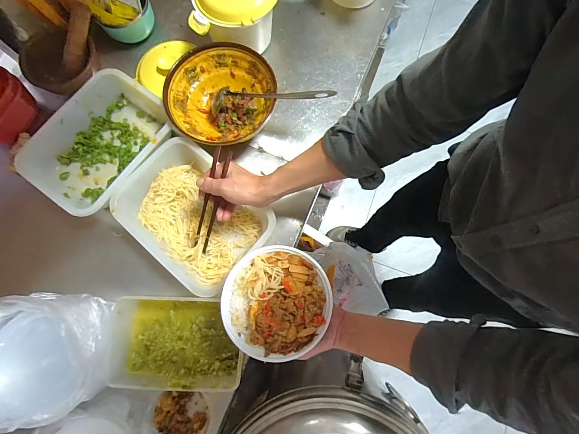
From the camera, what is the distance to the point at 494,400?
12.23 inches

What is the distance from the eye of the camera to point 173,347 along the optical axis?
522mm

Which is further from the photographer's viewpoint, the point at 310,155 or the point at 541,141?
the point at 310,155

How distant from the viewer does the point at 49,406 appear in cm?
44.5

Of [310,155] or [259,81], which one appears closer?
[310,155]

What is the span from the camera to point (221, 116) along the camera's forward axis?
2.063 ft

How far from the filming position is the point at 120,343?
0.535m

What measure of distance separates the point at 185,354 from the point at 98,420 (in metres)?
0.162

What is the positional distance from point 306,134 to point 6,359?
663 millimetres

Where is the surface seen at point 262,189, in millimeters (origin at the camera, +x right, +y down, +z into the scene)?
(-45, -44, 464)

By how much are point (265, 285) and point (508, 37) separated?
0.391 meters

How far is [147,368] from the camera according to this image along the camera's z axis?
535 millimetres

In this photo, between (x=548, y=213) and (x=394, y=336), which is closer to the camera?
(x=548, y=213)

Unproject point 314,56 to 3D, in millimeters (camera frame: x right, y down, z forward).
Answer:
(59, -386, 692)

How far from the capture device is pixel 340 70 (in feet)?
2.265

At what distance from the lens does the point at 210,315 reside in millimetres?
562

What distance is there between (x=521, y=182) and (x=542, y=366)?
0.182 m

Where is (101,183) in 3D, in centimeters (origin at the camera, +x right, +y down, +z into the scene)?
(-40.8, -7.4, 62.5)

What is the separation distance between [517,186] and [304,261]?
0.285 meters

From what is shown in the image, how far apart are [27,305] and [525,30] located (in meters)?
0.690

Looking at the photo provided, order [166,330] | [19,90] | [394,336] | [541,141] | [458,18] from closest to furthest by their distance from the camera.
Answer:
[541,141]
[394,336]
[166,330]
[19,90]
[458,18]

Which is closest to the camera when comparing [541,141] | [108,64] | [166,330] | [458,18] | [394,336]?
[541,141]

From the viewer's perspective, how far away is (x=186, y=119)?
2.005 feet
